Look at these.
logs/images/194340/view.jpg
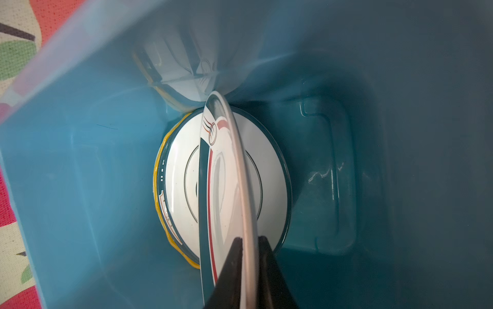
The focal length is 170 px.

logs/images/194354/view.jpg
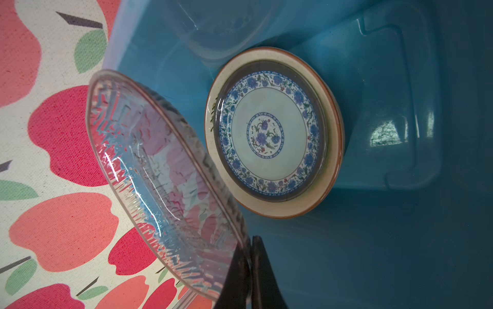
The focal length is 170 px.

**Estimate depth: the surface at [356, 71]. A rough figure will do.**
0.19 m

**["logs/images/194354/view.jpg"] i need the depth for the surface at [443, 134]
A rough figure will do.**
0.16 m

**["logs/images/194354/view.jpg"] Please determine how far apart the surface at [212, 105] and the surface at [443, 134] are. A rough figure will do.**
0.25 m

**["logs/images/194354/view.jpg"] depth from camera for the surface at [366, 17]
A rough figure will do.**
0.17 m

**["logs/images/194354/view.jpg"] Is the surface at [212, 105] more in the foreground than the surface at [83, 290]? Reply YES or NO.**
YES

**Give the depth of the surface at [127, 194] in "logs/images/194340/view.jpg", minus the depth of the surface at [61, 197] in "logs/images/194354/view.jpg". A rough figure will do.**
-0.05 m

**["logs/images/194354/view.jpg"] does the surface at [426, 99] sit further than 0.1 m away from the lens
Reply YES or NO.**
YES

